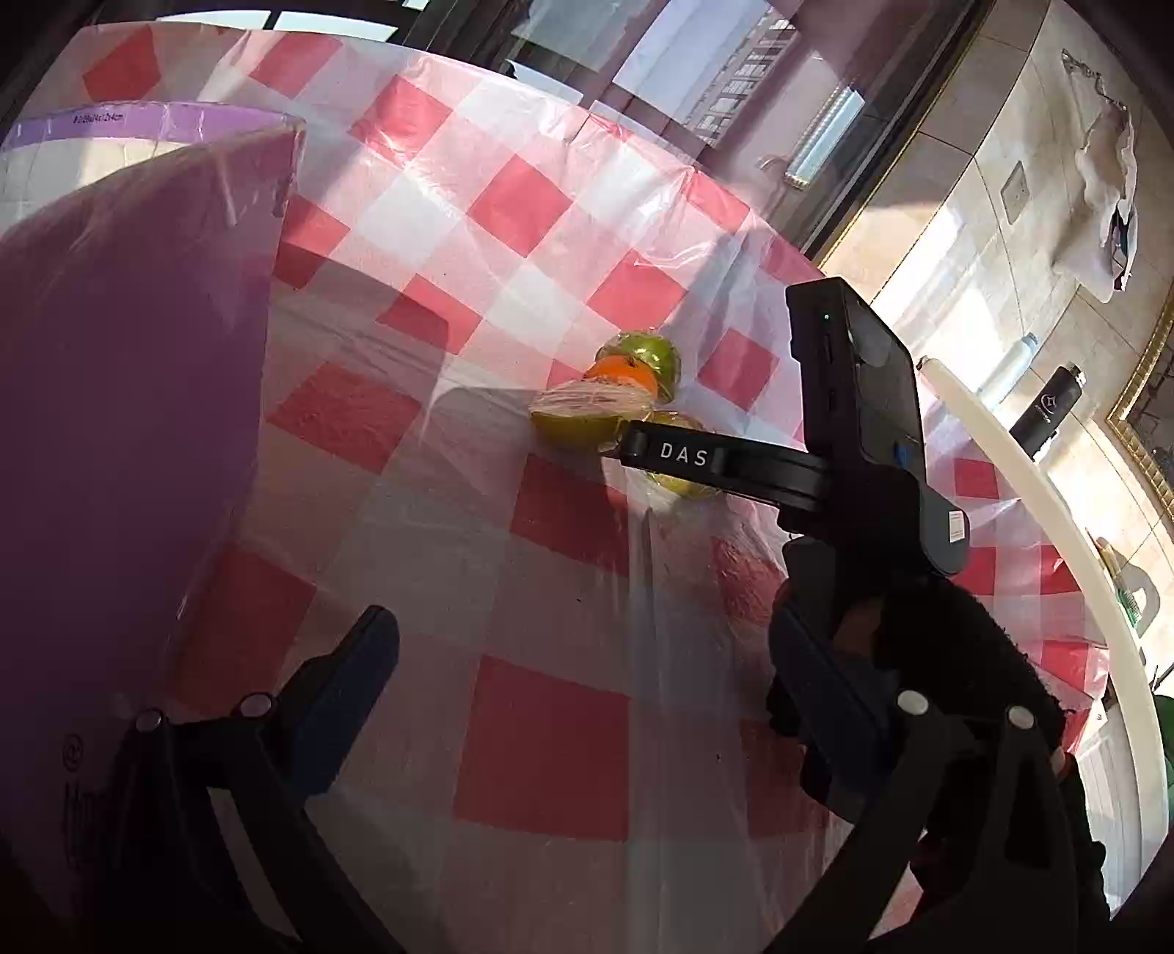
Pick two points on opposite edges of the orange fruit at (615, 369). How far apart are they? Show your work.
Physical size ≈ 4.0 cm
Opposite edges: (594, 364), (656, 380)
Size in pixels = sqrt((656 - 594)^2 + (380 - 364)^2) = 64 px
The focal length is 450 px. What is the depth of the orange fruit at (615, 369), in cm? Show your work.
Distance = focal length * physical size / size in pixels = 450 * 4.0 / 64 = 28.1 cm
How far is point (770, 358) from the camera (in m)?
0.344
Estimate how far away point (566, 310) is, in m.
0.309
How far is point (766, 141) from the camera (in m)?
1.476
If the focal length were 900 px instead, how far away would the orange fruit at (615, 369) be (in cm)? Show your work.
Distance = focal length * physical size / size in pixels = 900 * 4.0 / 64 = 56.2 cm
